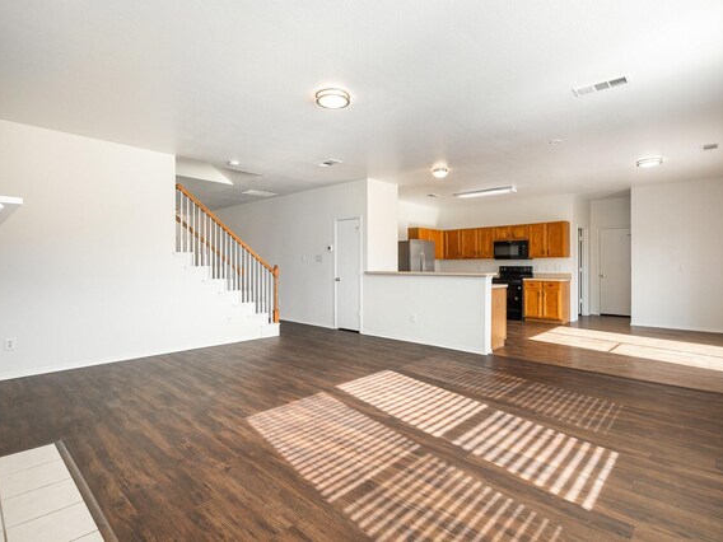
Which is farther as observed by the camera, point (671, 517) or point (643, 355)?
point (643, 355)

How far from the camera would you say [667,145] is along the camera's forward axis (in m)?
4.86

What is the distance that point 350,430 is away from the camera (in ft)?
9.74

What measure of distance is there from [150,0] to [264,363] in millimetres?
3831

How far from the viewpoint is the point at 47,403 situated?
3619 millimetres

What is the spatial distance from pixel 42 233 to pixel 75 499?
364cm

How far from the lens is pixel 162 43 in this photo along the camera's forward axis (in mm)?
2819

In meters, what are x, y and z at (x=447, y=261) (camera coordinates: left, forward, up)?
(-2.31, 10.38, 0.26)

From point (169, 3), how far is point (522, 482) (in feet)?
11.5

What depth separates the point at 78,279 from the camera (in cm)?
487

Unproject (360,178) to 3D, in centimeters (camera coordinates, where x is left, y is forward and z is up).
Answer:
(0, 696, 164)

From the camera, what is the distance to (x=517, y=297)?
8.67 meters

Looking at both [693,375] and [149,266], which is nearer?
[693,375]

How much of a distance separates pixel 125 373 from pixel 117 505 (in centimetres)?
286

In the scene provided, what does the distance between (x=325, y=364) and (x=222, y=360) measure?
1365 mm

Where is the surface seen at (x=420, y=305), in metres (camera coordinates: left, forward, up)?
(-0.95, 6.20, -0.56)

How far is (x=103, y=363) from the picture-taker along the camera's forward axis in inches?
197

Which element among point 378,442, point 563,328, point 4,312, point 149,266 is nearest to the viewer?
point 378,442

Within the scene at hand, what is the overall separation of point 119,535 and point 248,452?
0.86 m

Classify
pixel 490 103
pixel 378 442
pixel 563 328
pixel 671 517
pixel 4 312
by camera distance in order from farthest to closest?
pixel 563 328
pixel 4 312
pixel 490 103
pixel 378 442
pixel 671 517

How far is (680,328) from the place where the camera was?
7030 millimetres

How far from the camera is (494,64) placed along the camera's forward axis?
2982 mm
